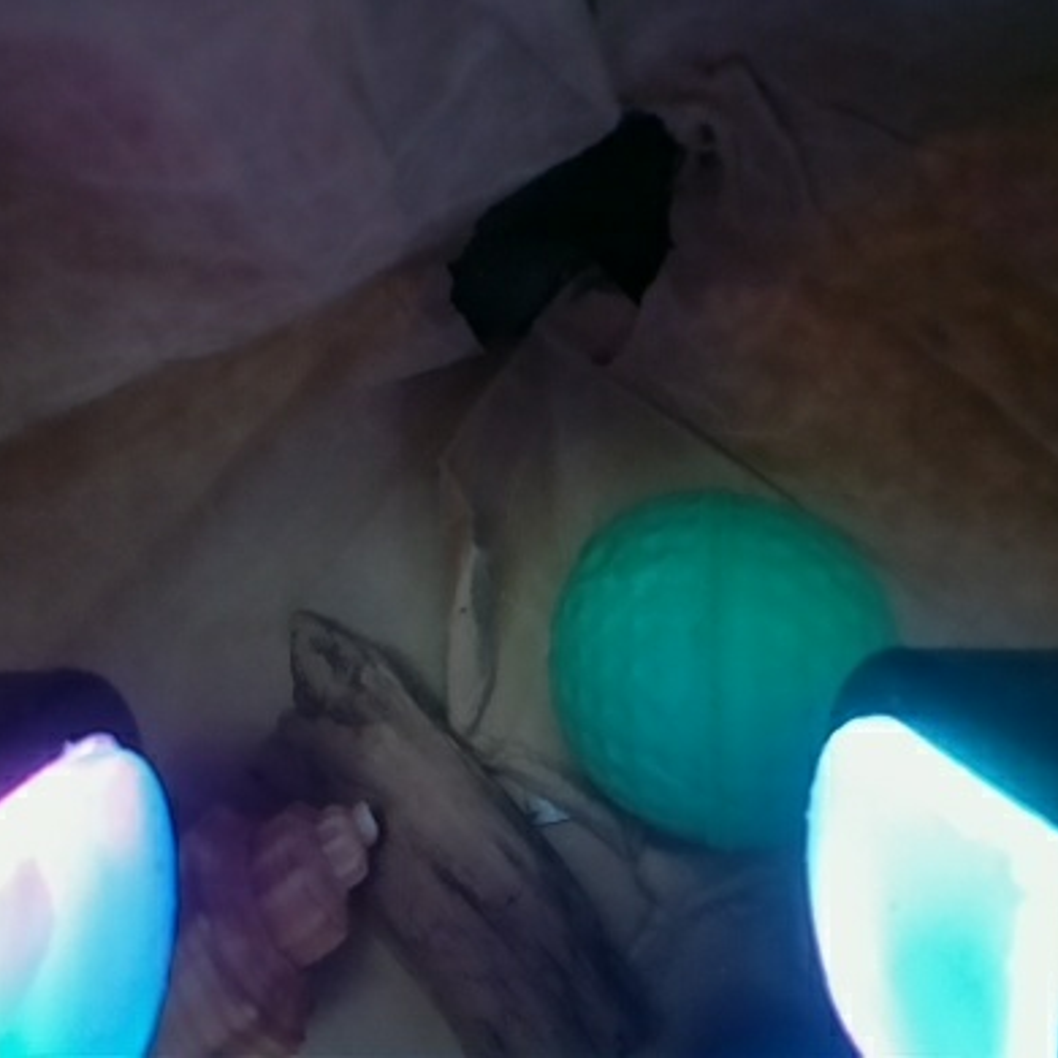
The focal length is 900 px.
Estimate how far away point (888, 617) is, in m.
0.09
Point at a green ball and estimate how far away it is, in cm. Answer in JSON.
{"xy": [709, 665], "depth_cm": 8.7}
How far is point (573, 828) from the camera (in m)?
0.11
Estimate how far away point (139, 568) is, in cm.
11.8
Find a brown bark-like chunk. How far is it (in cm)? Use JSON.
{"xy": [454, 817], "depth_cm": 10.3}
